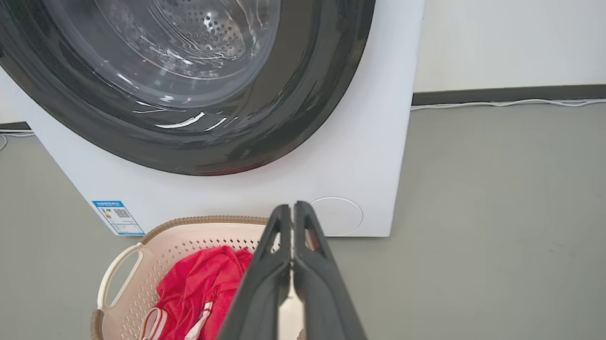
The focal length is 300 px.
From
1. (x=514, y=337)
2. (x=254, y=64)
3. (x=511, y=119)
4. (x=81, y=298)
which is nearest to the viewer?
(x=254, y=64)

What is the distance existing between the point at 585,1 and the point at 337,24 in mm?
742

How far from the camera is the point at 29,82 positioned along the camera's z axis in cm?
37.9

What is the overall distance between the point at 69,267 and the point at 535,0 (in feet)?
3.960

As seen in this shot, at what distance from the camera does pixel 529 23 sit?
71.2 centimetres

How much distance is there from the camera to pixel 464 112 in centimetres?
82.3

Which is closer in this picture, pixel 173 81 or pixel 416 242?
pixel 173 81

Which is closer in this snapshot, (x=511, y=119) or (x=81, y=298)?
(x=81, y=298)

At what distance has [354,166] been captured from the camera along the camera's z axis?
1.586 feet

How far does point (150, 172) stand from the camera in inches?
20.25

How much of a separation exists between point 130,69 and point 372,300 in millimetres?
523

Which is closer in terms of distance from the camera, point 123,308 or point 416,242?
point 123,308

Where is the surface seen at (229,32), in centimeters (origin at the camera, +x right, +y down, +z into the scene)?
(-9.7, -18.3, 38.4)

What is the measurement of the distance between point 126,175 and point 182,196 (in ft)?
0.341

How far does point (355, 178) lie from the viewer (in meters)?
0.500

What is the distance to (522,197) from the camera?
608mm

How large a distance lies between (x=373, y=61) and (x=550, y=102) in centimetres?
72.3

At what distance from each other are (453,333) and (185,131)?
49.5 centimetres

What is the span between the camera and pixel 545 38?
0.734 metres

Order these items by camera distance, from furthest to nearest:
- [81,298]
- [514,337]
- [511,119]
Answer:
[511,119] > [81,298] > [514,337]

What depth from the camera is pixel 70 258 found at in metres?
0.640

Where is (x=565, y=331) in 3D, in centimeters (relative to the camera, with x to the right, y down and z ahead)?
(37.9, 23.3, 43.6)

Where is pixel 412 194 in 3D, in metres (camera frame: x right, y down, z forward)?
(0.235, 0.052, 0.653)
